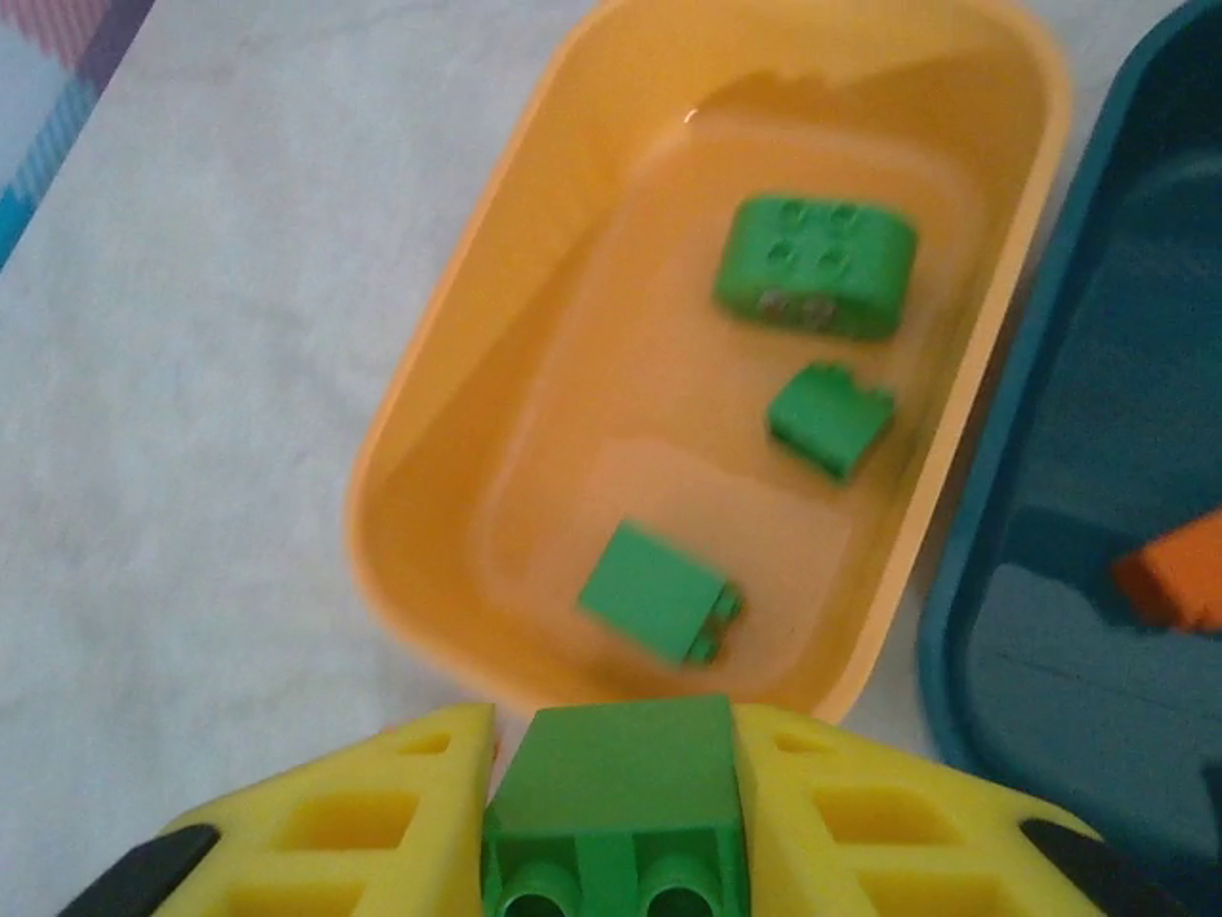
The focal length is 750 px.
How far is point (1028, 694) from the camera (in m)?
0.221
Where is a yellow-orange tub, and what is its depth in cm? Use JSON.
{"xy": [575, 392], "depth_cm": 29.0}
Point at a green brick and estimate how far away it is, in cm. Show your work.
Location: (816, 266)
Edges: (727, 245), (907, 281)
Span in the image = √((907 - 727)² + (281 - 245)²) = 184 px
Actual span ≈ 5.8 cm
Distance = focal length · actual span / span in the image = 750 · 5.8 / 184 = 23.6 cm
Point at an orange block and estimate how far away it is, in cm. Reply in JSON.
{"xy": [1169, 577], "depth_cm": 19.2}
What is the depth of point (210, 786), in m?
0.297
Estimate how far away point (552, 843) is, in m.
0.075
